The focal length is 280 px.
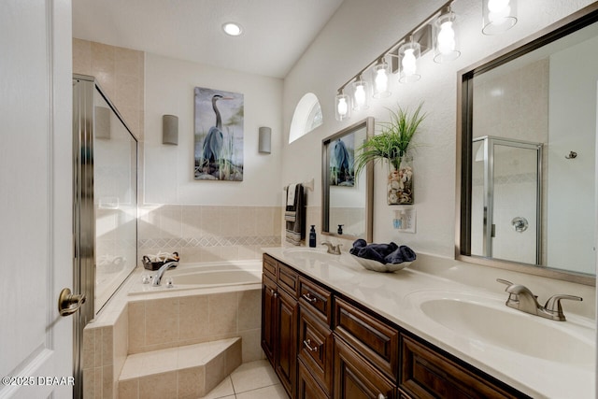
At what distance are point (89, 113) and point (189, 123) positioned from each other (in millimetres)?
1688

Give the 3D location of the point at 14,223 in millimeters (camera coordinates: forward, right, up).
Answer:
(545, -563, -48)

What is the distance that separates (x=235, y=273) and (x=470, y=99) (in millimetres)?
2714

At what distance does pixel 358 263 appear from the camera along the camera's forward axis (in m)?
1.51

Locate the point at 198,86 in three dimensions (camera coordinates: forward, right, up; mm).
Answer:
(3182, -1159, 1305)

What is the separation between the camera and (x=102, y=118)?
1.71 metres

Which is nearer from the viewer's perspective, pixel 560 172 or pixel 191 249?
pixel 560 172

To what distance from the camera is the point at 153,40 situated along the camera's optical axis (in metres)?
2.76

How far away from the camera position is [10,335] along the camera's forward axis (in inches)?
20.7

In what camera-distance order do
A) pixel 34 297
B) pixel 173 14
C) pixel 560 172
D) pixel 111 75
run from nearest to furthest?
pixel 34 297 → pixel 560 172 → pixel 173 14 → pixel 111 75

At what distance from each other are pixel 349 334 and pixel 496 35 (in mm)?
1280

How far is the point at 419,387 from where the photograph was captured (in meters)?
0.73

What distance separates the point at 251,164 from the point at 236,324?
187cm

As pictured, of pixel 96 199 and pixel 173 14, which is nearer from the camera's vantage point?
pixel 96 199

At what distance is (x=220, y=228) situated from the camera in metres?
3.27

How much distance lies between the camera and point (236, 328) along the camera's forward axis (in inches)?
87.7

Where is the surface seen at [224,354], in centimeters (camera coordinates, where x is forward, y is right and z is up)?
(203, -55, -114)

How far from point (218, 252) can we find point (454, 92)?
282 cm

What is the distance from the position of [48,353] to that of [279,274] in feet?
4.14

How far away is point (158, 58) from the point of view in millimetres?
3027

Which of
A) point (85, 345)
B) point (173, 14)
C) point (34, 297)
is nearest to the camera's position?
point (34, 297)

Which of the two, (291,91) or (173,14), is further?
(291,91)

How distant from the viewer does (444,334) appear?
69 centimetres
